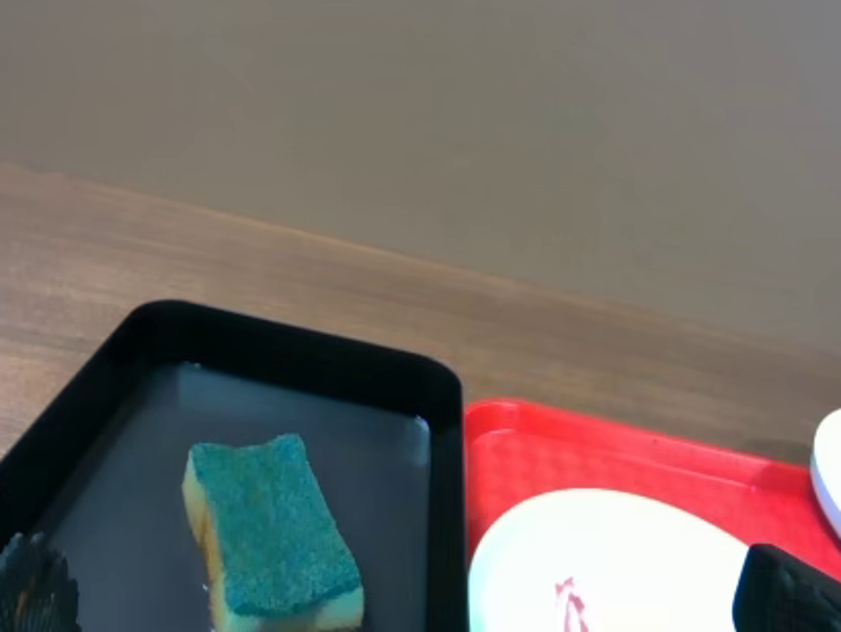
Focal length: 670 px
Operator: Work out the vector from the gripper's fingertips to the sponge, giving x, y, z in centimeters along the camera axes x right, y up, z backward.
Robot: (-4.5, -5.1, -15.5)
